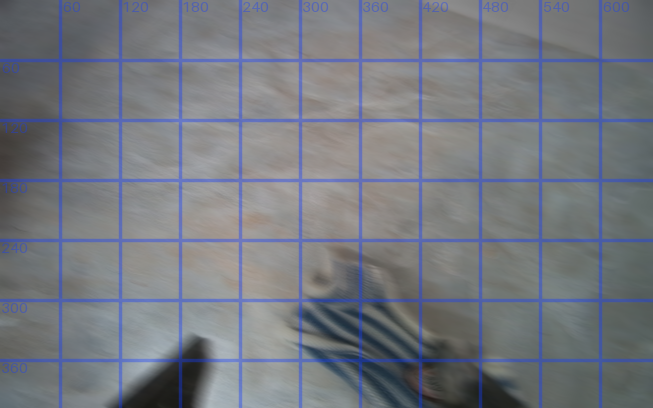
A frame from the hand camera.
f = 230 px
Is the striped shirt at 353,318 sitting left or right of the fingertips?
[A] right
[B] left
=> A
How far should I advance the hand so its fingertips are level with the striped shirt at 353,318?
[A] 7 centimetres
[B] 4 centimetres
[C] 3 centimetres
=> A
